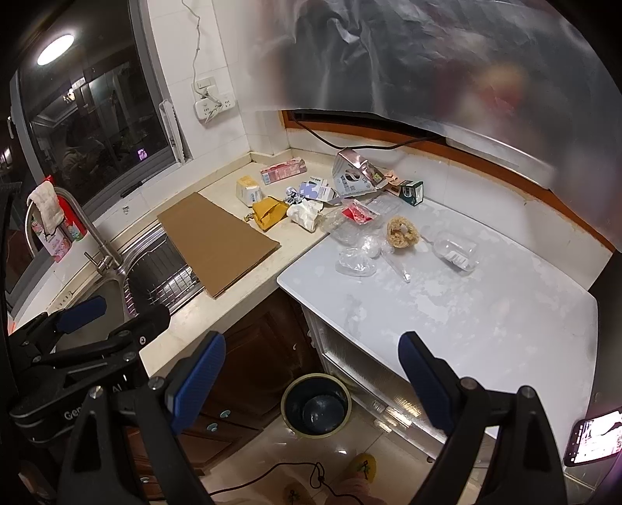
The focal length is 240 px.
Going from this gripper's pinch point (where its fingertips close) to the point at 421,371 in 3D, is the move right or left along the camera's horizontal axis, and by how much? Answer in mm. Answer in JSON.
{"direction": "right", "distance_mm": 46}

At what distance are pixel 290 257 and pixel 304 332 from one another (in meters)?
0.279

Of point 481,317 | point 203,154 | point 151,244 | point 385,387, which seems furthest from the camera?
point 203,154

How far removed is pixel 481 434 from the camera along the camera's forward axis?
0.144 ft

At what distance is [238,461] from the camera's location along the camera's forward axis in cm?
71.1

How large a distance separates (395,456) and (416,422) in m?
0.458

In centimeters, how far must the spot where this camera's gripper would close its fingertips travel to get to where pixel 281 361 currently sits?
55.7

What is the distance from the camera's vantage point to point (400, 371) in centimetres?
26.4

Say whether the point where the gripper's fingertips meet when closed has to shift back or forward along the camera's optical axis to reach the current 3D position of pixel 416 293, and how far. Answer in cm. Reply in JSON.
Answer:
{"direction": "forward", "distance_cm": 21.1}

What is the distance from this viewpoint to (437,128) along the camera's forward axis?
0.337m

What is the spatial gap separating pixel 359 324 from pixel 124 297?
1.802 ft

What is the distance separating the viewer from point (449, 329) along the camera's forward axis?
11.34 inches

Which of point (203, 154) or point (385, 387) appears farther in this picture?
point (203, 154)

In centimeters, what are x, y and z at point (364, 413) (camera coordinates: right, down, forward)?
(19.9, 56.1, 76.6)

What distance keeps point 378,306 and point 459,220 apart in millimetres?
286

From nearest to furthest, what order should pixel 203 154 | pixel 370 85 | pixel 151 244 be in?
pixel 370 85
pixel 151 244
pixel 203 154

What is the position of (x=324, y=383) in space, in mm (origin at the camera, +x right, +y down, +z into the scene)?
(45, 417, 773)

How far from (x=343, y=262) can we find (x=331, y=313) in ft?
0.331

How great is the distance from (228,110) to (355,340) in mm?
810

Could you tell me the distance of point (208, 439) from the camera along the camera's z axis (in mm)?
534

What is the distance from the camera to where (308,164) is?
70.9cm

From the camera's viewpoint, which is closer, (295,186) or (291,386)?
(295,186)

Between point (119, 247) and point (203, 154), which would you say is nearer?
point (119, 247)

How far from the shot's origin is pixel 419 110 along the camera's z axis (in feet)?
1.116

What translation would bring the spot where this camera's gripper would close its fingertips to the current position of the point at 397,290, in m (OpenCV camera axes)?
(0.130, 0.002, 0.221)

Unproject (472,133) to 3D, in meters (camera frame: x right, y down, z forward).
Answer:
(0.278, -0.228, 0.294)

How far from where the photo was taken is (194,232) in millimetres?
537
